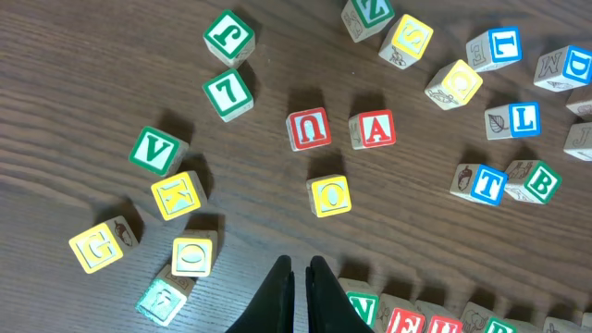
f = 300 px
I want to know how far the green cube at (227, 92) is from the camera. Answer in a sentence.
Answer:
That's 0.235 metres.
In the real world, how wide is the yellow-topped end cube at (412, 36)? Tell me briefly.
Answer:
Approximately 0.029 metres.
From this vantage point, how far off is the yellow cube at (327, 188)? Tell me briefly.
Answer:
Roughly 0.246 metres.
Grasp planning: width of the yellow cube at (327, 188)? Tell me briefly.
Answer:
About 0.034 metres, judging by the image.
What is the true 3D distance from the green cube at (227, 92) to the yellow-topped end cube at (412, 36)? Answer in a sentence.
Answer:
My estimate is 0.162 metres.
